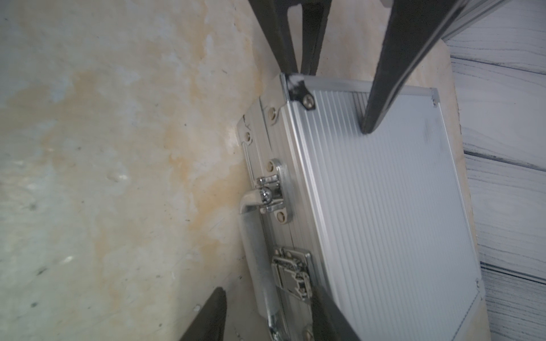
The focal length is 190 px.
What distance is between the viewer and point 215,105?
0.460 ft

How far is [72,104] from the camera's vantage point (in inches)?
3.98

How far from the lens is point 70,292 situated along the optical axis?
0.300ft

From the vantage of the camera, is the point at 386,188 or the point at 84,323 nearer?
the point at 84,323

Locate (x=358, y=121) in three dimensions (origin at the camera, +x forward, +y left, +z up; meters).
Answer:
(0.120, -0.056, 0.035)

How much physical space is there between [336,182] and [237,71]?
11.4 cm

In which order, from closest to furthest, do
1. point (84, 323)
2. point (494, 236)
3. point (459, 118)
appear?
point (84, 323) → point (494, 236) → point (459, 118)

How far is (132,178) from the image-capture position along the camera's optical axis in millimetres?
110

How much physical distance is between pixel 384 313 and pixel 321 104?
0.119m

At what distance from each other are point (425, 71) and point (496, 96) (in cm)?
17.9

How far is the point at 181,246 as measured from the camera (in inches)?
4.60

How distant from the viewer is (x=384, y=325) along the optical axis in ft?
0.360

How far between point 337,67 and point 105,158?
232 millimetres

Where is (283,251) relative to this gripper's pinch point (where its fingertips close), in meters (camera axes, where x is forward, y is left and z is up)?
(0.019, -0.007, 0.011)

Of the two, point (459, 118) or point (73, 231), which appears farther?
point (459, 118)

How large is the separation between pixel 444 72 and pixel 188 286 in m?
0.586

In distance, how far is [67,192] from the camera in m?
0.096

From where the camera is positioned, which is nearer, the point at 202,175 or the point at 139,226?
the point at 139,226

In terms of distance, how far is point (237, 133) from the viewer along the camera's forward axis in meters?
0.146

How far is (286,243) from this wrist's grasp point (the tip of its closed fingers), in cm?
2.6

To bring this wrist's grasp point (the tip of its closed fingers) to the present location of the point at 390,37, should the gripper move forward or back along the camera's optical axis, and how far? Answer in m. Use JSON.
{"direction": "back", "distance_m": 0.018}

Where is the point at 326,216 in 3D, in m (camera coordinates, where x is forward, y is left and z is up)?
(0.098, -0.029, -0.017)

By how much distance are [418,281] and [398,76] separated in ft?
0.416

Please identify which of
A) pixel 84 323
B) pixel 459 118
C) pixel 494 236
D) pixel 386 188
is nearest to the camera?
pixel 84 323

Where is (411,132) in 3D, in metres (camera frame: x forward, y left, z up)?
(0.153, -0.114, 0.037)

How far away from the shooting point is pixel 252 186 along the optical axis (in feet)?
0.470

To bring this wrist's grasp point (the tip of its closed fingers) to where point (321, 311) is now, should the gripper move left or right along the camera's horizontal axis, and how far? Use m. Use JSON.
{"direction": "right", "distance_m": 0.020}
